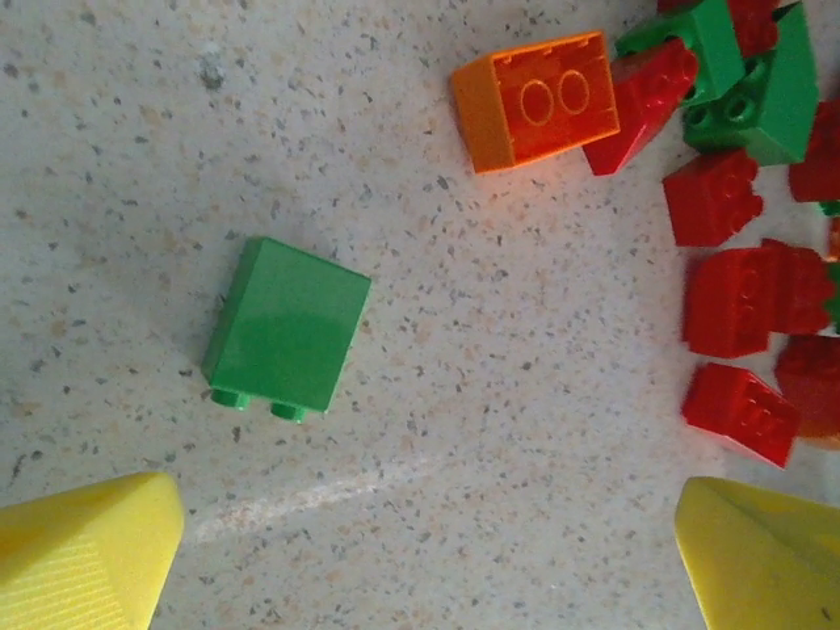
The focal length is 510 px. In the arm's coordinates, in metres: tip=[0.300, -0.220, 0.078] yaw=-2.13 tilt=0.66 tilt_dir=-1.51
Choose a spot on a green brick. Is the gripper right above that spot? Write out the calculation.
Green brick: pixel (286, 326)
Going straight down, the gripper lands at: (307, 411)
Error right in the picture ≈ -0.010 m
Error up in the picture ≈ 0.028 m
Picture right, in the arm's axes = (cos(yaw), sin(yaw)) = (cos(-2.13), sin(-2.13)) = (-0.531, -0.848)
Picture up, in the arm's axes = (-sin(yaw), cos(yaw)) = (0.848, -0.531)
Move = error right × picture right + error up × picture up = -0.010 × (-0.531, -0.848) + 0.028 × (0.848, -0.531) = (0.029, -0.006) m
Target = tip + move = (0.300, -0.220) + (0.029, -0.006) = (0.329, -0.226) m
Length of the move = √(0.029² + (-0.006)²) = 0.030 m
Lined up (within 0.02 m)? 0.030 ≥ 0.02, so no
